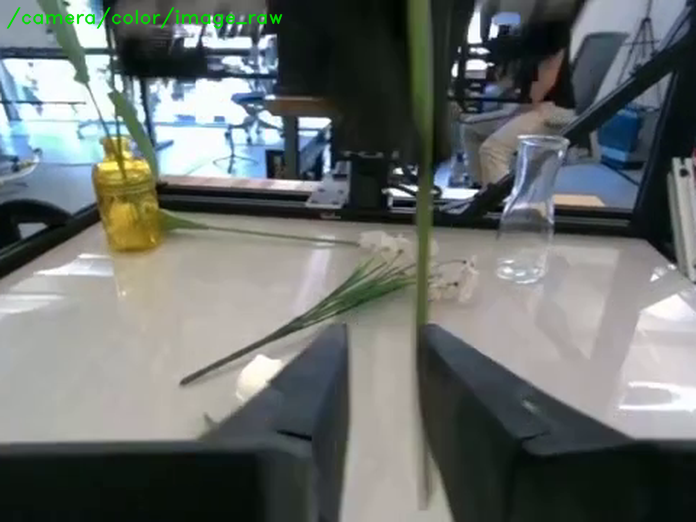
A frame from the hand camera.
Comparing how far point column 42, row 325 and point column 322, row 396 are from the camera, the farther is point column 42, row 325.
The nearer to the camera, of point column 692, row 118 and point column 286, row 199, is point column 692, row 118.
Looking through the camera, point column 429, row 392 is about 9.2 centimeters away.
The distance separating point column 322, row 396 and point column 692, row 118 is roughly 63.8 centimeters.
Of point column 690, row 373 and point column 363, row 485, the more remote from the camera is point column 690, row 373.
